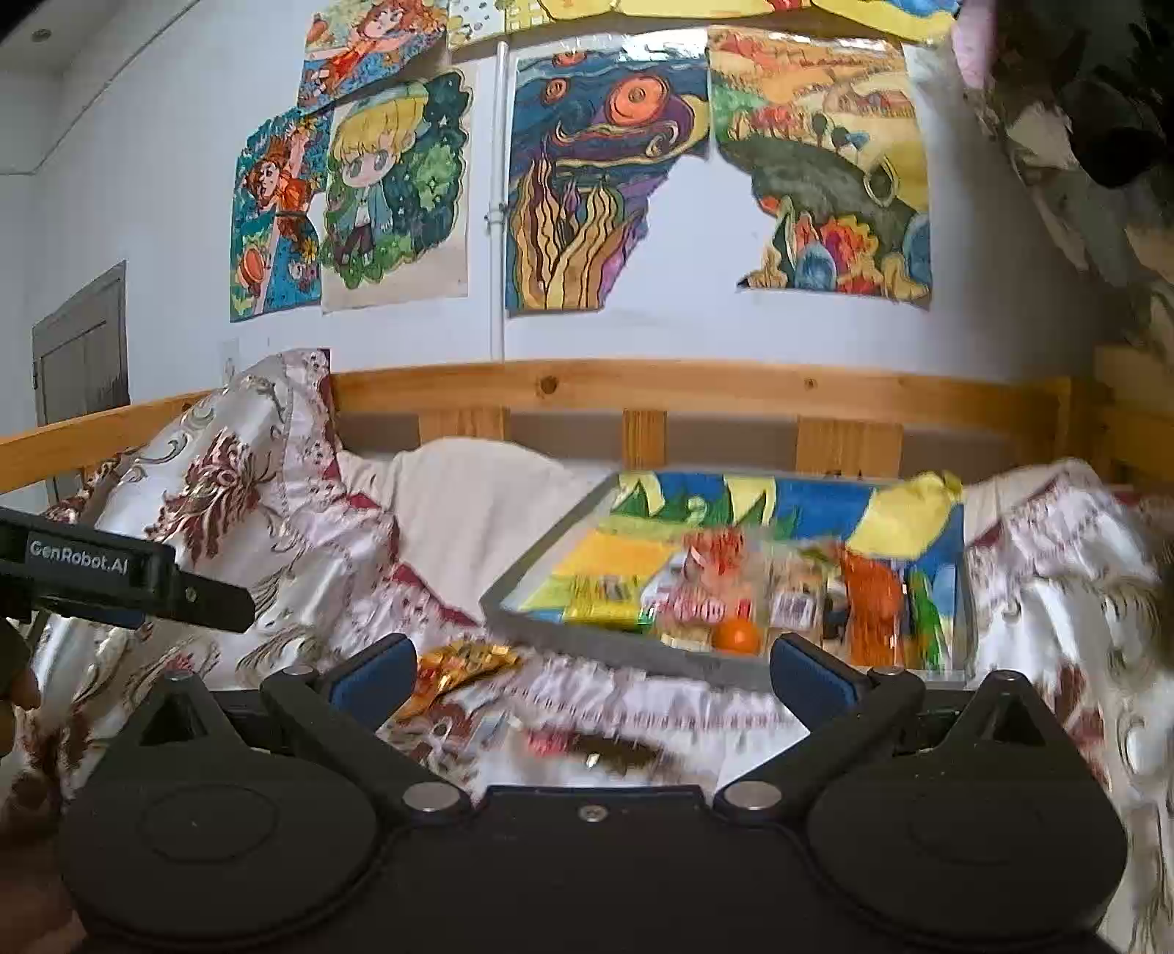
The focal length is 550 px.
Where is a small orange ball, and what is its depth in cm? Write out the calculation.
Position in the image: (735, 634)
Edges: (713, 631), (762, 639)
Span in the image = √((762 - 713)² + (639 - 631)²) = 50 px
Physical span ≈ 3.1 cm
Depth = focal length × physical span / span in the image = 550 × 3.1 / 50 = 34.1 cm
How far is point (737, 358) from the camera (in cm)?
61.1
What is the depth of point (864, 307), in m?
0.553
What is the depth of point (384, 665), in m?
0.108
